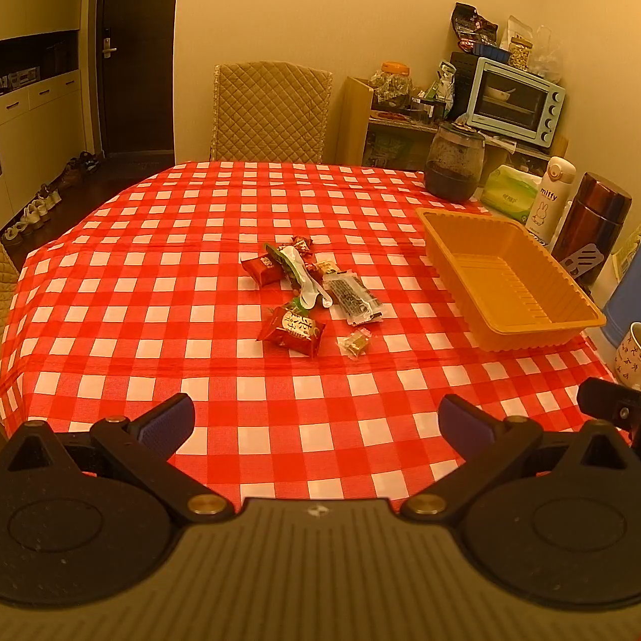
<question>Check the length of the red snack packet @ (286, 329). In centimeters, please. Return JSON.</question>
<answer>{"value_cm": 6}</answer>
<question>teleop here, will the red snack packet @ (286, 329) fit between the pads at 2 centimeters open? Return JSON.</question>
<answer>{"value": false}</answer>
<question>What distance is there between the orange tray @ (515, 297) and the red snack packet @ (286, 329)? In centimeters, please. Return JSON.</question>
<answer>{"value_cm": 37}</answer>
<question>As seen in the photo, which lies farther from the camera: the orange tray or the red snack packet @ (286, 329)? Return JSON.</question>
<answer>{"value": "orange tray"}</answer>
